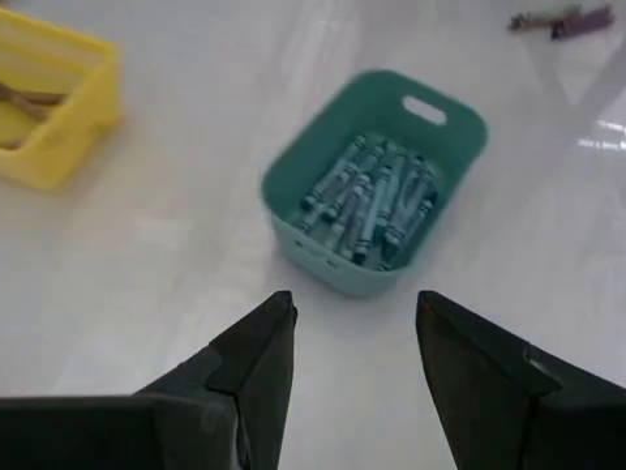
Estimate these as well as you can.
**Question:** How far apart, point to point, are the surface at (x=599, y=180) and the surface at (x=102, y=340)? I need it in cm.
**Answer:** 39.9 cm.

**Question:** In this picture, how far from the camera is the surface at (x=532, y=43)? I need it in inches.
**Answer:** 18.2 in.

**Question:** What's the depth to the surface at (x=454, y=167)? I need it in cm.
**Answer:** 32.4 cm.

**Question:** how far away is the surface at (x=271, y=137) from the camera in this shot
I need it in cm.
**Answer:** 35.2 cm.

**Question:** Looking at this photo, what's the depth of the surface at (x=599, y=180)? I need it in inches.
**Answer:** 14.0 in.

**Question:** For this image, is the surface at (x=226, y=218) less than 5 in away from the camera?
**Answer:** No.

